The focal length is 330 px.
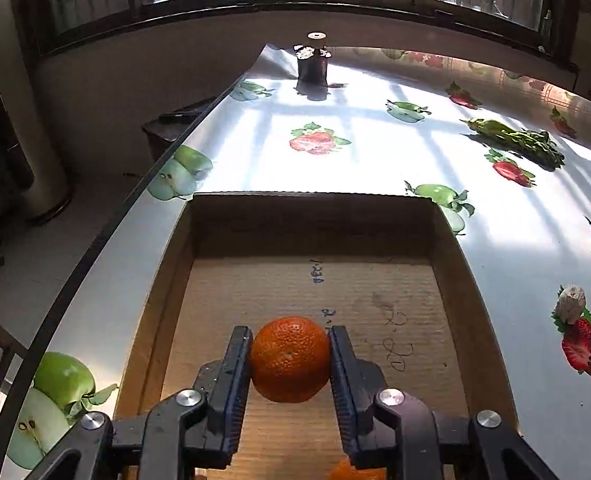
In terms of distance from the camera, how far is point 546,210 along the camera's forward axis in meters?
0.298

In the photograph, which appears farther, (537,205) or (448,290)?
(537,205)

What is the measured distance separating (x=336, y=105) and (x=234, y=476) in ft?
1.571

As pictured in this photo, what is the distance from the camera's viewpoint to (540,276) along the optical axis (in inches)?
9.11

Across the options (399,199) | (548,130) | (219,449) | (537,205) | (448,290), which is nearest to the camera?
(219,449)

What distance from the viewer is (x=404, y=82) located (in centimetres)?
56.4

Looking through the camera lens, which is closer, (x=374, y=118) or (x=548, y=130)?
(x=374, y=118)

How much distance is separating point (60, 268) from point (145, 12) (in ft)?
4.094

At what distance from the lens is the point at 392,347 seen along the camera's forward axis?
0.631ft

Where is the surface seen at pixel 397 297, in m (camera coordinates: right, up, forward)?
(0.073, -0.041, 0.221)

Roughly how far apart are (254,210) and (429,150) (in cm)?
24.9

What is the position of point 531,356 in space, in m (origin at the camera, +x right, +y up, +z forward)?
(0.173, -0.084, 0.181)

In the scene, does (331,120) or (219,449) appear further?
(331,120)

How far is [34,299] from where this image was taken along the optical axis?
1.081 meters

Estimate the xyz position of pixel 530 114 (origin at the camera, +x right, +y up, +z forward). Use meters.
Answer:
(0.495, 0.269, 0.515)

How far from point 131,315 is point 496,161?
1.459ft

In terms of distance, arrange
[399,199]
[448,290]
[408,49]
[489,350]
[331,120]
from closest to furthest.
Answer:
1. [489,350]
2. [448,290]
3. [399,199]
4. [331,120]
5. [408,49]

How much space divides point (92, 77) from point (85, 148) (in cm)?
44.3

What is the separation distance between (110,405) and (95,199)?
5.686 feet

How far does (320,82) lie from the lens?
0.549m

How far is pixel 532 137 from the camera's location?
0.388 meters

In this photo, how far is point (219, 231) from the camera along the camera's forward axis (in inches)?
10.37

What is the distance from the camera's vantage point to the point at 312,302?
0.217m
